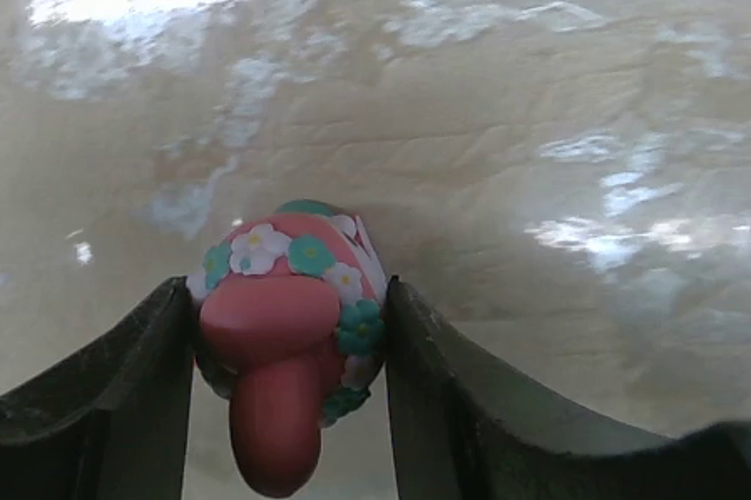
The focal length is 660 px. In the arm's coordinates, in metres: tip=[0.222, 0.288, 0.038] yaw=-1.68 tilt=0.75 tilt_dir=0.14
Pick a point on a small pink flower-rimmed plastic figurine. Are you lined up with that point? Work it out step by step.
Small pink flower-rimmed plastic figurine: pixel (290, 291)
Going straight down, the gripper lands at: (291, 296)
Offset right in the picture ~ 0.007 m
Offset up in the picture ~ 0.010 m
Picture right, in the arm's axes = (cos(yaw), sin(yaw)) = (cos(-1.68), sin(-1.68)) = (-0.109, -0.994)
Picture up, in the arm's axes = (-sin(yaw), cos(yaw)) = (0.994, -0.109)
Move = offset right * picture right + offset up * picture up = 0.007 * (-0.109, -0.994) + 0.010 * (0.994, -0.109) = (0.009, -0.008) m
Target = tip + move = (0.222, 0.288) + (0.009, -0.008) = (0.231, 0.280) m
Distance to move = sqrt(0.009**2 + (-0.008)**2) = 0.012 m
Lined up (within 0.02 m)? 0.012 < 0.02, so yes
